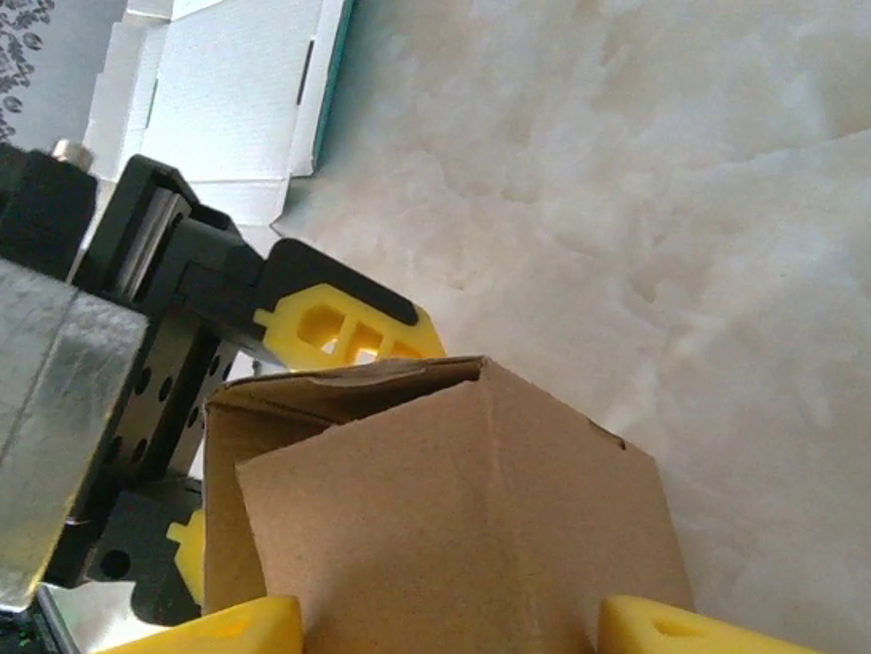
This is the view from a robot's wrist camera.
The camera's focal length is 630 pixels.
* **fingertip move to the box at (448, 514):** left: 0.1 cm, up: 2.0 cm, forward: 0.1 cm
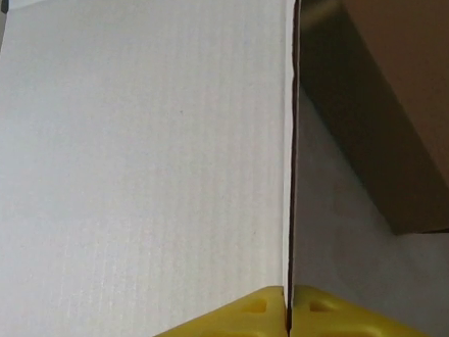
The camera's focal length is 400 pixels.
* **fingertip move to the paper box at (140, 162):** left: 4.9 cm, up: 1.1 cm, forward: 5.4 cm
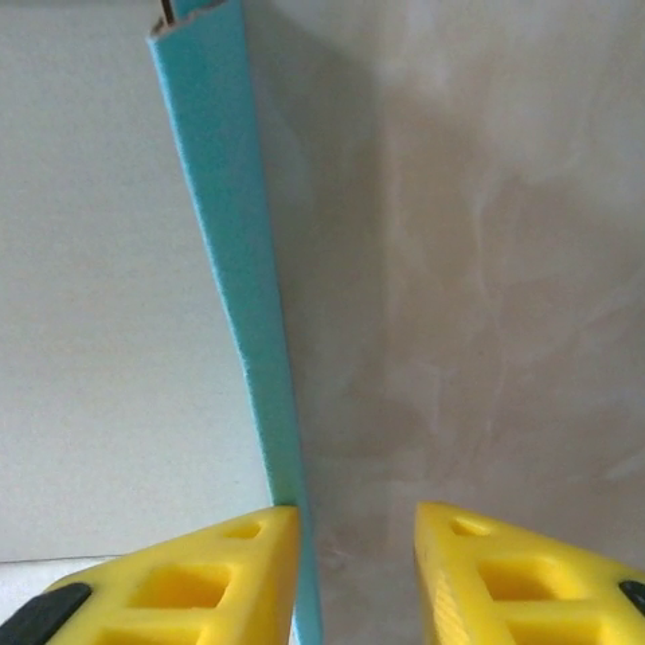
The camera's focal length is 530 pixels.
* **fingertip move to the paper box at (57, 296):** left: 5.4 cm, up: 3.6 cm, forward: 2.0 cm
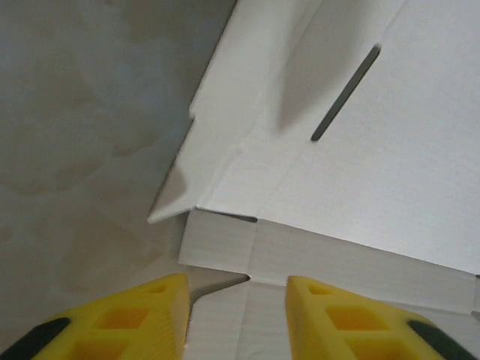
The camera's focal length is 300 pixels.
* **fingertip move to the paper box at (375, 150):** right: 6.5 cm, up: 2.5 cm, forward: 6.2 cm
